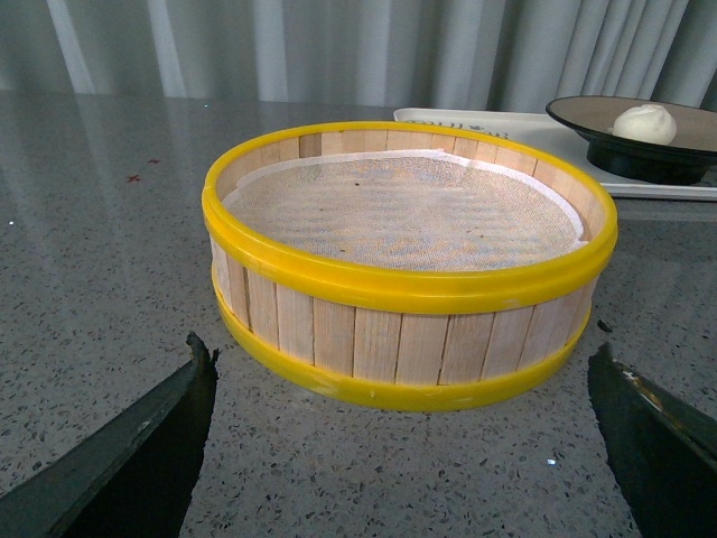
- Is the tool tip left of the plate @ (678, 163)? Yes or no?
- yes
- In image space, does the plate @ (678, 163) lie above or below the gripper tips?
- above
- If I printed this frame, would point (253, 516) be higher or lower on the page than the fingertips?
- lower
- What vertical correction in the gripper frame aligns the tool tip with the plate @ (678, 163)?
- down by 4.8 centimeters
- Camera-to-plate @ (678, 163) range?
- 41.8 centimeters
